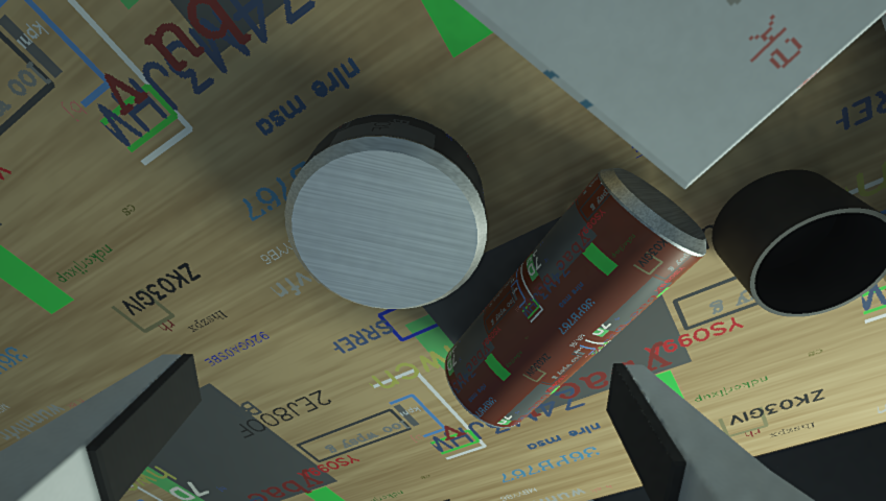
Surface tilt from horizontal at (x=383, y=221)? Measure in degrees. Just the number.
0

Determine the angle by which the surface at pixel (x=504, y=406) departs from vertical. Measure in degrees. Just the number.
87

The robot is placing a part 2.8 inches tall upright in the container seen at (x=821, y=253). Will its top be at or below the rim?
No.

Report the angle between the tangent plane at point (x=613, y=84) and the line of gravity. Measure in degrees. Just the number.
90

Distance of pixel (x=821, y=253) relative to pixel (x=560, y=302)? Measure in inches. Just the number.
5.4

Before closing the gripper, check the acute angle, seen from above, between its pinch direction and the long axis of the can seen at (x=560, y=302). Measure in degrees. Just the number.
61

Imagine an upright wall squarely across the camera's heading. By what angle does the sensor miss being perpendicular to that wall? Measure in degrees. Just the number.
34

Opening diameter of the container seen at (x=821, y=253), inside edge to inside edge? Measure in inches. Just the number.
2.1

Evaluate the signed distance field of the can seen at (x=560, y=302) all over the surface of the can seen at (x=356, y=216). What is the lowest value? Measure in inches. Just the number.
0.8

